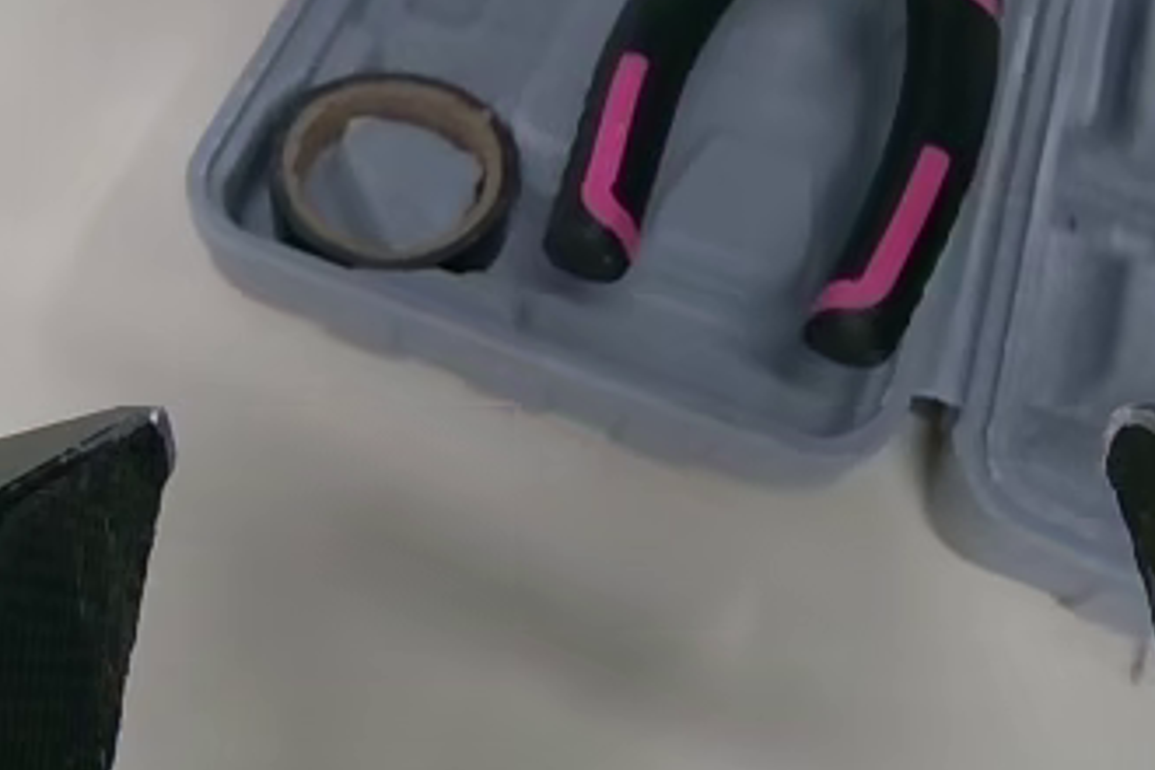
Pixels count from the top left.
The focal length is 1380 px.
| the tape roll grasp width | 4.2 cm |
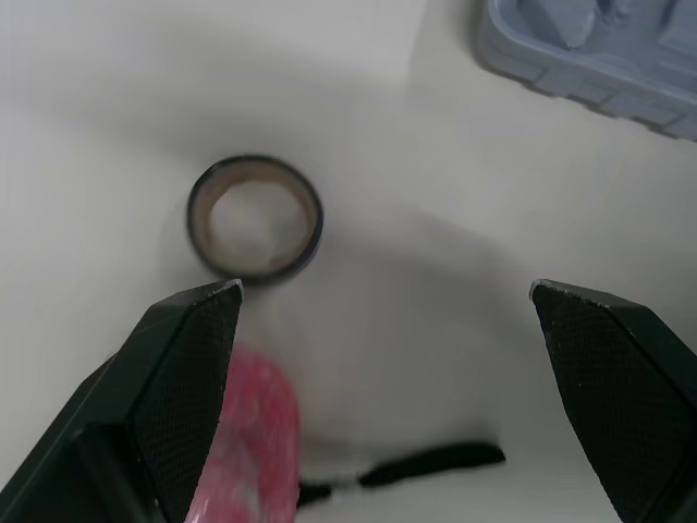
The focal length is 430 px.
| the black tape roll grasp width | 4.3 cm |
